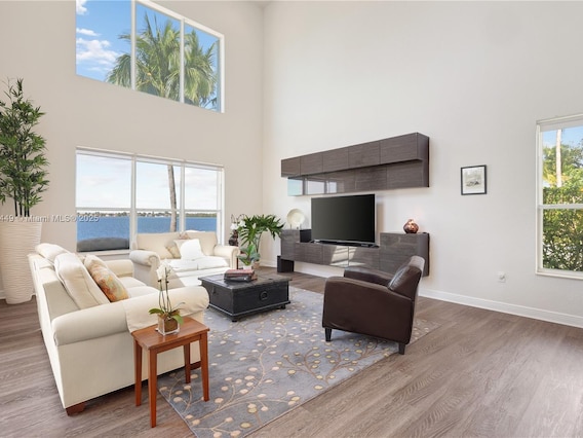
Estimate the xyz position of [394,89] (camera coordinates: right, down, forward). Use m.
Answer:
(1.63, -2.03, 4.91)

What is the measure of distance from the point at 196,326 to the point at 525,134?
13.5ft

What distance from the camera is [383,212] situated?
505 centimetres

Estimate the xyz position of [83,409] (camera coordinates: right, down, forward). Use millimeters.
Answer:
(-1255, 1151, 1906)

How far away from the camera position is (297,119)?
6.56m

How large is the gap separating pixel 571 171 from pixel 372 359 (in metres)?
3.16

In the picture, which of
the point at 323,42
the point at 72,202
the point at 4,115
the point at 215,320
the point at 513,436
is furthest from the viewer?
the point at 323,42

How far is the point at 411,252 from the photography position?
14.1ft

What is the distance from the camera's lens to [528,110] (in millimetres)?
3627

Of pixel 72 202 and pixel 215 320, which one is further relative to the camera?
pixel 72 202

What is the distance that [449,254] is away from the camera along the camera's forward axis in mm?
4318

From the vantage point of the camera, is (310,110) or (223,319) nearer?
(223,319)

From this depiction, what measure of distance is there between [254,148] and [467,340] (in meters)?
5.72

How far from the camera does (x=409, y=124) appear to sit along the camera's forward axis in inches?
187

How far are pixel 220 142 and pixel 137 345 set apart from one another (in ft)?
17.6

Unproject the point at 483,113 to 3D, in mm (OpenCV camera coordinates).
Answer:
(2470, -1349, 3975)

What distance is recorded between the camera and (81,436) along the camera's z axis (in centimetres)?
168

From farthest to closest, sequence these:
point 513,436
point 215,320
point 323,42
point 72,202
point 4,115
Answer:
point 323,42
point 72,202
point 4,115
point 215,320
point 513,436

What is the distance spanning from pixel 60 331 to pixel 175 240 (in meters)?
3.55

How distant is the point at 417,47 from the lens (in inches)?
183

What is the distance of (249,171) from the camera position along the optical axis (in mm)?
7182

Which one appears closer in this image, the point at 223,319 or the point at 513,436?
the point at 513,436

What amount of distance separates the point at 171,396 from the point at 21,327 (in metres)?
2.42
